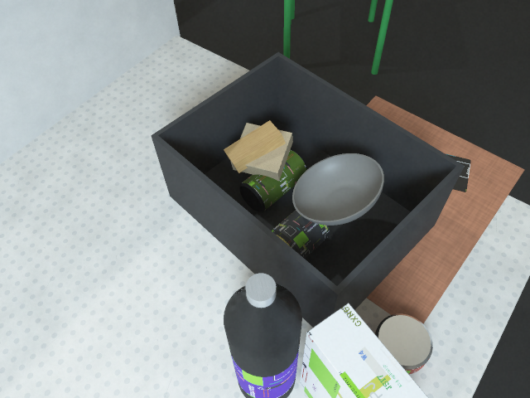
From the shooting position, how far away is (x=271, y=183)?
2.791 ft

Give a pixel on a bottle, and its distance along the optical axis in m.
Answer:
(263, 337), 0.492 m

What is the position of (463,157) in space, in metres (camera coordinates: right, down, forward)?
(0.402, -0.085, 0.960)

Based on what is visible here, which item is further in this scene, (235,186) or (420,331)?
(235,186)

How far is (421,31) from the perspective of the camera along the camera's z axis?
2.208m

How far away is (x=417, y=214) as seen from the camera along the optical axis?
684mm

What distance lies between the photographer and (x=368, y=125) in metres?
0.823

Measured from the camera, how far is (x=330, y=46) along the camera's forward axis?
215.8 cm

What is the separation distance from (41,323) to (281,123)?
0.594 m

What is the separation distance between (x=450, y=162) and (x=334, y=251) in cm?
24.5

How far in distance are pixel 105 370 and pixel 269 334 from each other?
0.365m

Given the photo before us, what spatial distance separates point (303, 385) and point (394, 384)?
0.221 m

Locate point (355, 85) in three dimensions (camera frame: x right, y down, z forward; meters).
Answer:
(0.383, -0.477, 2.002)

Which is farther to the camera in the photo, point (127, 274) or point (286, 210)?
point (286, 210)

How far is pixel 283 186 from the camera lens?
86.4cm

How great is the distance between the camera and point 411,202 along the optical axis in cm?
86.3

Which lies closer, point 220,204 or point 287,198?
point 220,204

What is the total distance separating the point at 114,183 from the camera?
37.00 inches
